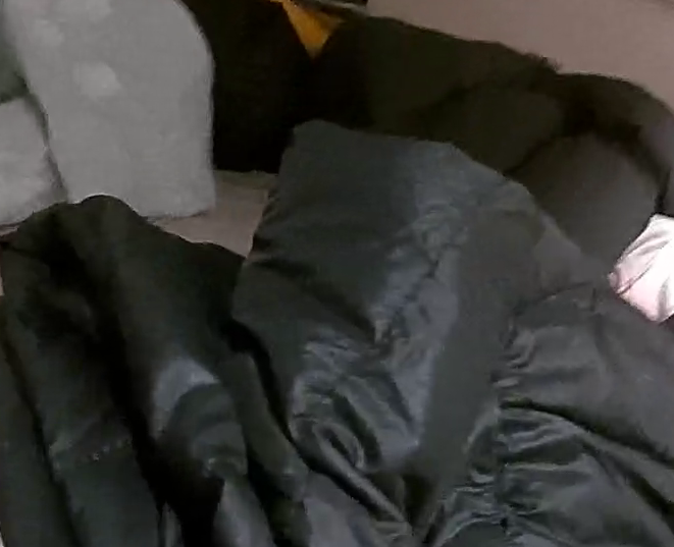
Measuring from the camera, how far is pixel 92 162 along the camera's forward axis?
43.1 centimetres

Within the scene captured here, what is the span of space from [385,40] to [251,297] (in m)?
0.62

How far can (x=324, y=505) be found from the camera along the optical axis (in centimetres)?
10.0

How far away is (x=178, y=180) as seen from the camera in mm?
525

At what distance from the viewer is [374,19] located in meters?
0.71

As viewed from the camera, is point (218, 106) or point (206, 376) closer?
point (206, 376)

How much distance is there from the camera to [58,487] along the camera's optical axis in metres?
0.11

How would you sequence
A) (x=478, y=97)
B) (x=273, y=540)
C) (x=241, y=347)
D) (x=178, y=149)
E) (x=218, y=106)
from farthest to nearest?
(x=218, y=106) > (x=478, y=97) > (x=178, y=149) > (x=241, y=347) > (x=273, y=540)

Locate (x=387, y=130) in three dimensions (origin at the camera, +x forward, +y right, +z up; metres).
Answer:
(0.628, 0.054, 0.146)

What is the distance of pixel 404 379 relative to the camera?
120mm

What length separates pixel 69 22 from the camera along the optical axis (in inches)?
18.11

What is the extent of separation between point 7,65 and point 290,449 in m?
0.45

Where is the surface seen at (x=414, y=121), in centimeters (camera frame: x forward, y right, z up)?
(62.0, 8.1, 15.4)

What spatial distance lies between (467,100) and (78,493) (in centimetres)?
58.0

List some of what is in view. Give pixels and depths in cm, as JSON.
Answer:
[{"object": "folded black puffer jacket", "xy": [349, 466], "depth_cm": 10.7}]

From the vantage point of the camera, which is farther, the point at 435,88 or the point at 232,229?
the point at 435,88

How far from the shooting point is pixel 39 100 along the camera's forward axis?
0.41 m

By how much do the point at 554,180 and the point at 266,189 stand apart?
1.113 ft
